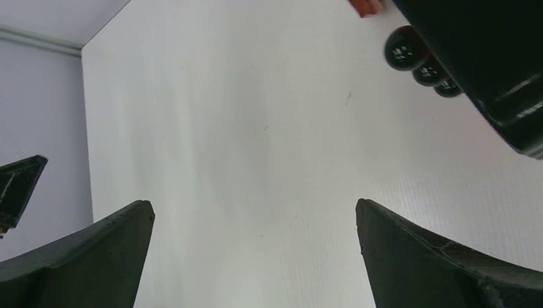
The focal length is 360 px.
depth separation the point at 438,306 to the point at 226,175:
49.3 centimetres.
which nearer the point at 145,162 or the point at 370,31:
The point at 370,31.
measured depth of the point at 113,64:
83.8 centimetres.
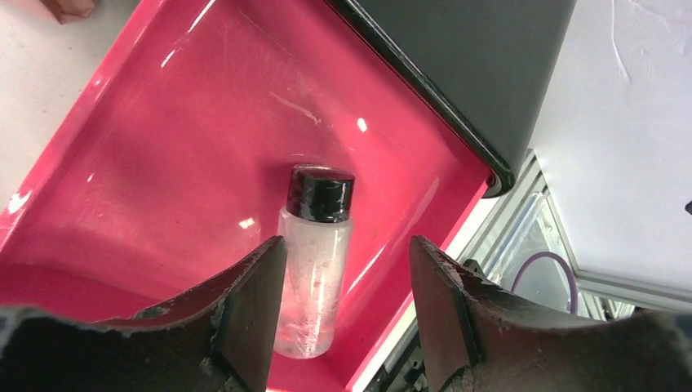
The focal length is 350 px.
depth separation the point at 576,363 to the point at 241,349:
3.9 centimetres.
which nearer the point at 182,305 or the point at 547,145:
The point at 182,305.
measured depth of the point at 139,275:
15.2 centimetres.
